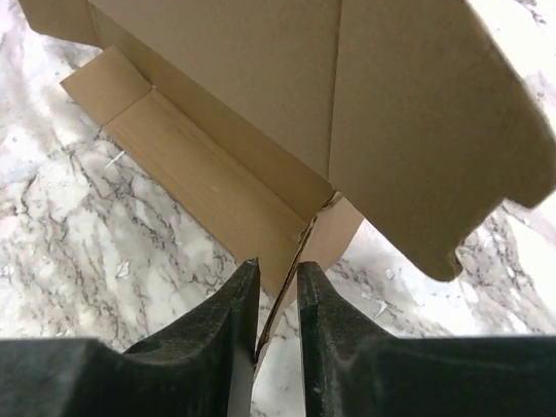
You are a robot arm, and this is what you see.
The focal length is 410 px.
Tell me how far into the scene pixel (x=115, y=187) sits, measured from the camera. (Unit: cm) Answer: 26.2
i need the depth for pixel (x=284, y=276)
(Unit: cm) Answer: 23.1
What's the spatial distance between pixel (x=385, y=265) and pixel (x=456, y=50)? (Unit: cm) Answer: 17.3
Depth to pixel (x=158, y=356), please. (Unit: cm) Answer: 6.8
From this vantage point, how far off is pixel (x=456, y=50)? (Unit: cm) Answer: 7.7
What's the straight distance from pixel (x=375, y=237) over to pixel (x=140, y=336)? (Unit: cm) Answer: 14.6
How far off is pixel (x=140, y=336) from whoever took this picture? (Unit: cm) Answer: 22.5
